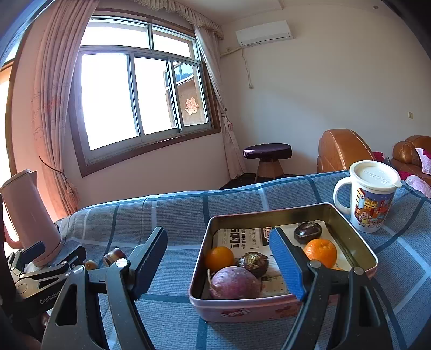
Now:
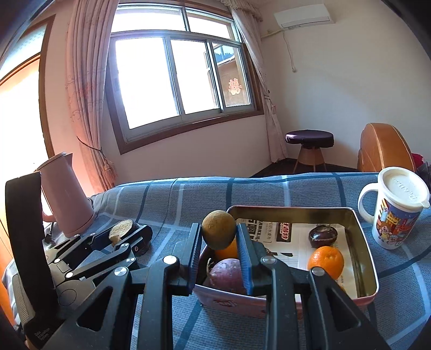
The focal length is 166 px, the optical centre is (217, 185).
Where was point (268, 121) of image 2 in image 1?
[225, 138]
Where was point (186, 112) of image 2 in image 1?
[146, 132]
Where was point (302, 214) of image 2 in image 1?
[282, 216]
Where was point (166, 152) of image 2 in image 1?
[126, 174]
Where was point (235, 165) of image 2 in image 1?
[195, 184]
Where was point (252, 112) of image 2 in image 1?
[209, 130]
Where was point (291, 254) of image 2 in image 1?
hidden
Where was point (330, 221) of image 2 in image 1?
[310, 219]
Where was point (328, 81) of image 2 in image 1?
[284, 95]
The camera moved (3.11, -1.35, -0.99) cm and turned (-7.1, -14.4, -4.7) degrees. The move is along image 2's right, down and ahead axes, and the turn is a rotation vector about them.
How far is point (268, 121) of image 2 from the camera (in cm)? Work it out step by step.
In image 1: (225, 138)
Lens distortion: too large to triangulate
Estimated depth ≈ 209.8 cm
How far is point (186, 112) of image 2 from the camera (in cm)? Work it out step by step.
In image 1: (146, 132)
Lens distortion: too large to triangulate
Estimated depth ≈ 146.3 cm
